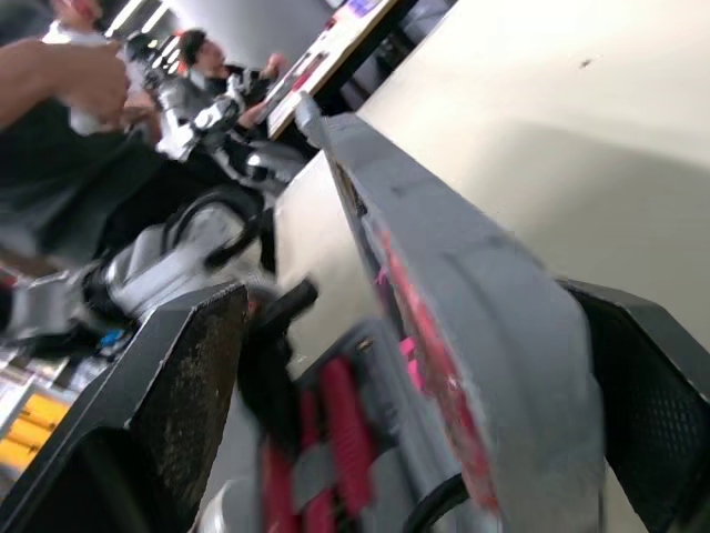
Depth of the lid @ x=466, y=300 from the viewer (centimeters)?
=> 6.3 centimeters
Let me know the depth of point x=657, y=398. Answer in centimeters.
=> 6.0 centimeters
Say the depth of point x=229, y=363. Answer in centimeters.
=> 8.6 centimeters
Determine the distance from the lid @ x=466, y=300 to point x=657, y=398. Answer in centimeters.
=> 3.0 centimeters
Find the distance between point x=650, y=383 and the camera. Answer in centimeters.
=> 6.1 centimeters
